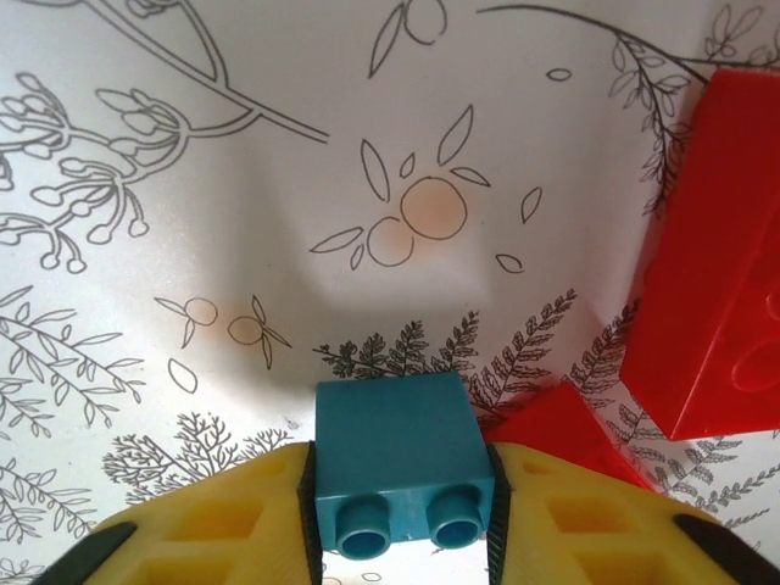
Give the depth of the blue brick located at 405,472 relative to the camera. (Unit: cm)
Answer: 8.2
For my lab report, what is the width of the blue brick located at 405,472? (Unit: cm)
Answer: 3.0
